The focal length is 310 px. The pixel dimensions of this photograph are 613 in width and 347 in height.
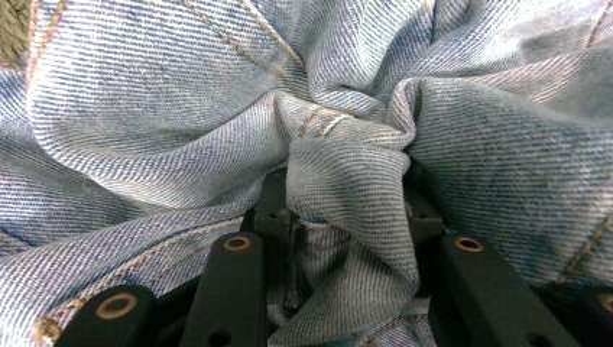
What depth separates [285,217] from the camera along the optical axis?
0.243ft

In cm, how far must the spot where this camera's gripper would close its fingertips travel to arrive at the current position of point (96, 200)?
8.6

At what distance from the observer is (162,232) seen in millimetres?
83

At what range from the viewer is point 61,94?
0.084 m

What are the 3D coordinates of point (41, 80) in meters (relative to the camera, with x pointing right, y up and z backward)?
(-0.070, 0.025, -0.082)

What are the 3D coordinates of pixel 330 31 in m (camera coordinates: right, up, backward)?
(0.007, 0.043, -0.093)

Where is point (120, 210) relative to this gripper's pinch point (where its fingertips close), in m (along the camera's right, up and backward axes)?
(-0.079, -0.006, -0.003)

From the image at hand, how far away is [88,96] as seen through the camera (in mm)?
85

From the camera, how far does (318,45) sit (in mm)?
97

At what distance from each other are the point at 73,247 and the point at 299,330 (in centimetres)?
5.8

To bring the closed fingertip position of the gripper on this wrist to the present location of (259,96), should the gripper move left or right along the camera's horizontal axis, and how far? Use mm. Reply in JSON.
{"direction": "left", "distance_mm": 26}

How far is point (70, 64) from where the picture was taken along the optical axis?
0.265 ft

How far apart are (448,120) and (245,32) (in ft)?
0.203

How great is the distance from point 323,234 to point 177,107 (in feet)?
0.196

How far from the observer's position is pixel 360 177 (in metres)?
0.070

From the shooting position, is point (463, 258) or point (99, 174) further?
point (99, 174)

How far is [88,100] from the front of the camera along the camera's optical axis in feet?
0.281

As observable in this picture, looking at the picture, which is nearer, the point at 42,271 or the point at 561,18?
the point at 42,271

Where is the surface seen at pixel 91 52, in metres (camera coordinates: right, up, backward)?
(-0.056, 0.031, -0.081)

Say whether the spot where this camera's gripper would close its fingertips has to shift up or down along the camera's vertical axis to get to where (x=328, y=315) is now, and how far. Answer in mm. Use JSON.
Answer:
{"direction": "down", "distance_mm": 26}

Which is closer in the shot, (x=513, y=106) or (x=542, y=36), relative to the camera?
(x=513, y=106)

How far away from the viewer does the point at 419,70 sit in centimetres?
8.9

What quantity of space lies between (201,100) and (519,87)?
3.56 inches
